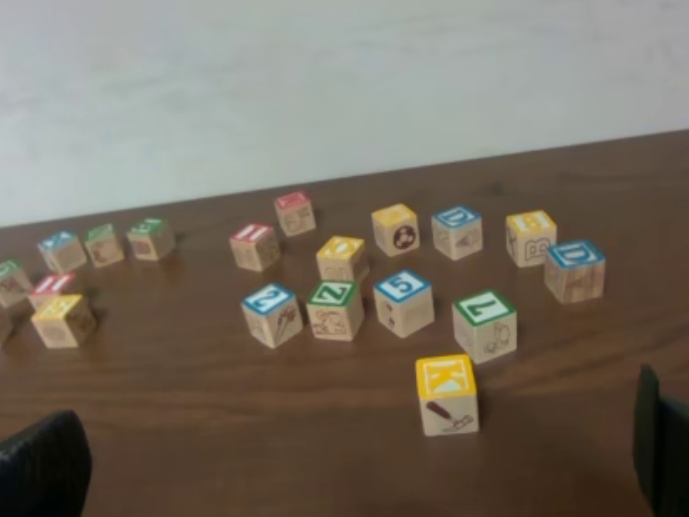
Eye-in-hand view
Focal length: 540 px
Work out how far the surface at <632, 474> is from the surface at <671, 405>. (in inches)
8.4

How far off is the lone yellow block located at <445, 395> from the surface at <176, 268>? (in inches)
12.5

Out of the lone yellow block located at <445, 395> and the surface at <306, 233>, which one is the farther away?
surface at <306, 233>

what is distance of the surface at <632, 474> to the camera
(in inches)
10.2

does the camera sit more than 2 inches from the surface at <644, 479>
yes

